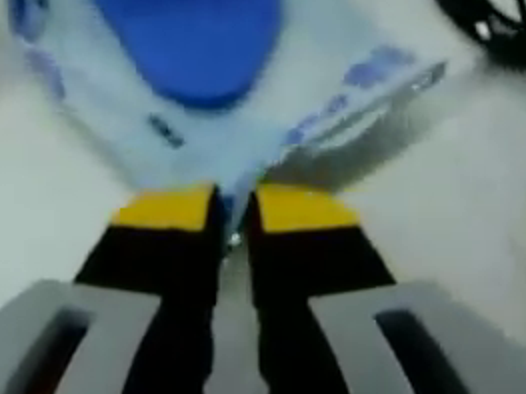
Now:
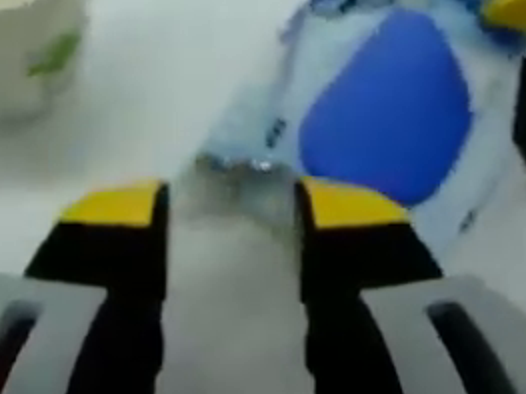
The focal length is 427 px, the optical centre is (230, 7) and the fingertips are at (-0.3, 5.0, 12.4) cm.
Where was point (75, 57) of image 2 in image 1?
out of view
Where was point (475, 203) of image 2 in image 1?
[374, 92]
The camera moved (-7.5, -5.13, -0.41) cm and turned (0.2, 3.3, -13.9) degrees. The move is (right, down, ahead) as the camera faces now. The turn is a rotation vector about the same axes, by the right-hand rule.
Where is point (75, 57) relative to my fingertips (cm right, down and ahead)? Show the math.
Match in image 1: out of view, so can't triangulate
Depth ≈ 13.2 cm
Right of the camera ≈ -5.1 cm
Down from the camera ≈ 1.6 cm
Offset = (right, down, depth) − fingertips = (-5.1, 1.6, 13.2) − (-0.3, 5.0, 12.4) = (-4.8, -3.4, 0.8) cm
Would the fingertips close on that exact spot? no
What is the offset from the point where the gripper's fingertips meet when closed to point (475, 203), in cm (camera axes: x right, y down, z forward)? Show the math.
Match in image 1: (374, 92)
Lens distortion: too large to triangulate
Depth ≈ 15.9 cm
Right of the camera ≈ 11.4 cm
Down from the camera ≈ 9.1 cm
Offset = (right, down, depth) − fingertips = (11.4, 9.1, 15.9) − (-0.3, 5.0, 12.4) = (11.7, 4.1, 3.5) cm
Would the fingertips close on that exact spot? no
